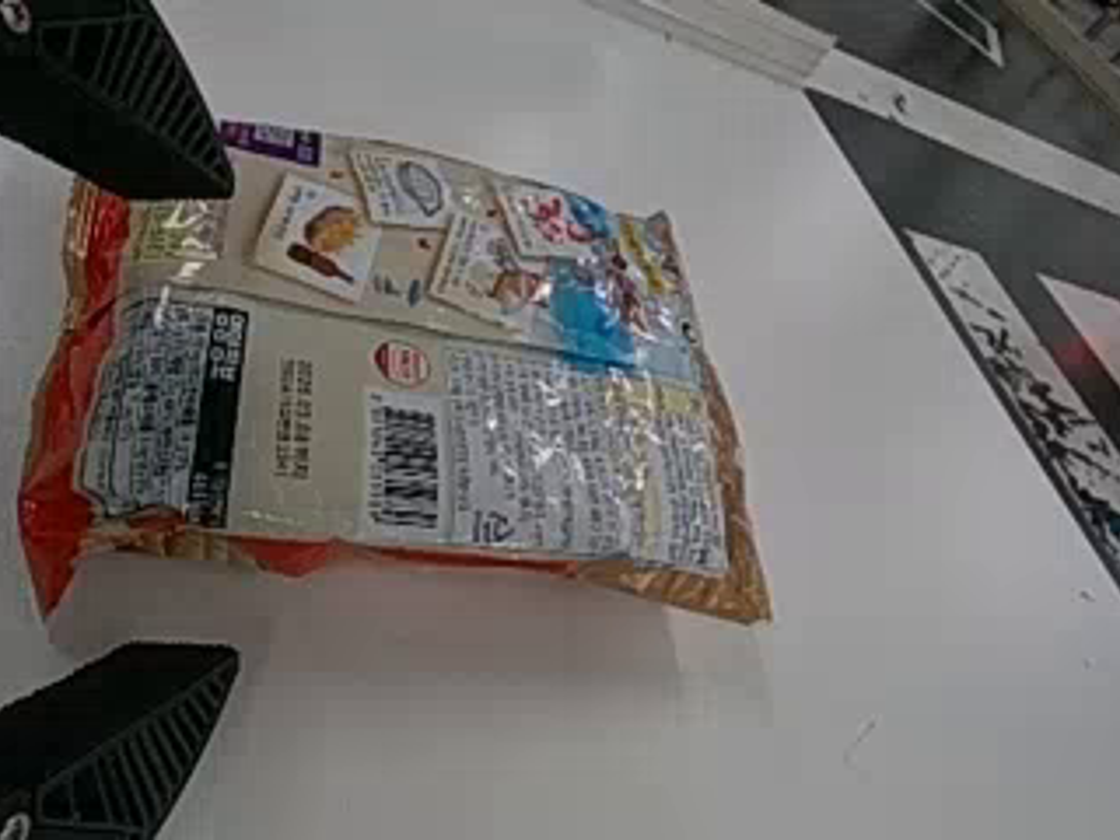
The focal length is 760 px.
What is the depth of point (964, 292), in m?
2.494
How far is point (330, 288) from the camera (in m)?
0.207
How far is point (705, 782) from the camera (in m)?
0.226
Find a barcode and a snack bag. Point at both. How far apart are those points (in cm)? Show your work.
Barcode: pixel (400, 418), depth ≈ 19.4 cm
Snack bag: pixel (379, 369), depth ≈ 19.9 cm
Gap across the image ≈ 1.4 cm
Depth gap = 19.9 − 19.4 = 0.5 cm
Straight-line distance = √(gap across the image² + depth gap²) = √(1.4² + 0.5²) = 1.5 cm
